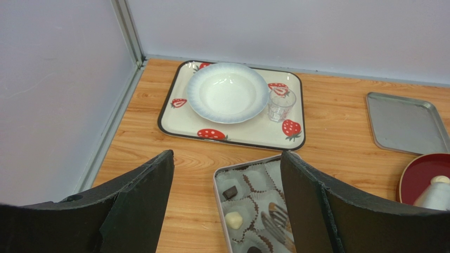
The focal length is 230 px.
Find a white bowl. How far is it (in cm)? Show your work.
Location: (227, 87)
Opposite edges: (187, 93), (268, 93)
Size in the image = 268 - 187 = 81 px
Physical size ≈ 20.7 cm
Distance from the camera = focal length × physical size / size in the image = 230 × 20.7 / 81 = 58.8 cm
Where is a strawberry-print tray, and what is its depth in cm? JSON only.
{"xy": [258, 133], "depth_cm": 55.5}
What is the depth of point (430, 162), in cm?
52.4
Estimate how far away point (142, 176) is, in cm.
9.8
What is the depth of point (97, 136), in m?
0.566
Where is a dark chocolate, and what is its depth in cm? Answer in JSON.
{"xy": [230, 192], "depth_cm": 44.7}
